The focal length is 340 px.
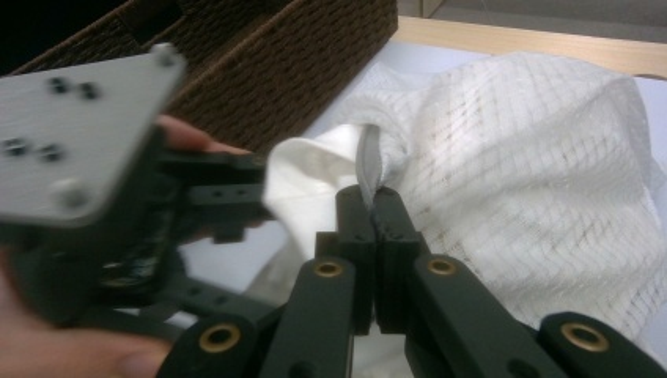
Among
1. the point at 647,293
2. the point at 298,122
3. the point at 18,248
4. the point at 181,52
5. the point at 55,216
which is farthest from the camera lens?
the point at 181,52

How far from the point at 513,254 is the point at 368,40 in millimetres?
348

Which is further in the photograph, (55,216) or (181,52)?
(181,52)

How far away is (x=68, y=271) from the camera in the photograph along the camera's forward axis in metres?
0.087

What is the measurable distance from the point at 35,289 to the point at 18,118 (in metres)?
0.046

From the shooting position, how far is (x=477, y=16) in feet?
5.062

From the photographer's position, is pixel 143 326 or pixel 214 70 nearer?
pixel 143 326

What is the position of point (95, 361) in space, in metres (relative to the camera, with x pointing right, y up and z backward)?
(-0.059, -0.043, -0.085)

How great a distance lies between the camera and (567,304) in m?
0.154

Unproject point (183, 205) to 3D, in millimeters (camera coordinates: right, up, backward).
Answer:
(-56, -6, -128)

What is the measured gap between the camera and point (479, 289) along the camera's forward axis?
0.249 ft

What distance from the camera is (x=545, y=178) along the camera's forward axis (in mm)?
152

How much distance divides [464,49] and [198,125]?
32.2 cm

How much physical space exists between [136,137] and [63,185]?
0.051 feet

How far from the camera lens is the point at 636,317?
0.157 metres

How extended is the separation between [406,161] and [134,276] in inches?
4.30

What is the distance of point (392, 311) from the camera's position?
9.5 cm

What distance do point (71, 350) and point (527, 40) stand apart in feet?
1.561

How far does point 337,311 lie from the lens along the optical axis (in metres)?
0.071

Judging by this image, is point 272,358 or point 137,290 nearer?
point 272,358

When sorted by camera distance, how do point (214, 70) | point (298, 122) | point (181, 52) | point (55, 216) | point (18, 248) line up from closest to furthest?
point (55, 216), point (18, 248), point (214, 70), point (298, 122), point (181, 52)

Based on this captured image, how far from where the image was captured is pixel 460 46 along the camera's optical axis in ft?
1.373

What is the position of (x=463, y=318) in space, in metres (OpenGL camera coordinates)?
(0.026, -0.026, -0.067)
